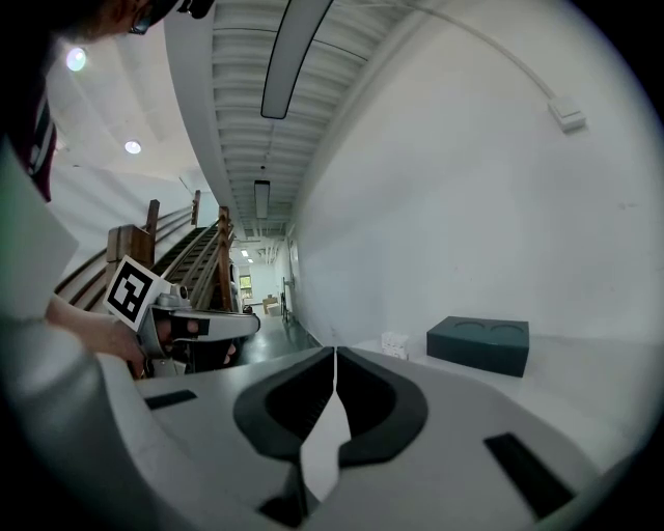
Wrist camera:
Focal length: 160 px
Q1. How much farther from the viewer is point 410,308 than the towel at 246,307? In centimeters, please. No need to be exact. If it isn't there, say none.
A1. none

Q2. At which pixel can you see any container, and how far away, in centimeters? If it isn't there, say none.
A2. 395,343, 34 centimetres

Q3. Work out how far point 344,192 is from the camera's viewpoint. In centimeters, please. No need to be exact.
A3. 110 centimetres.

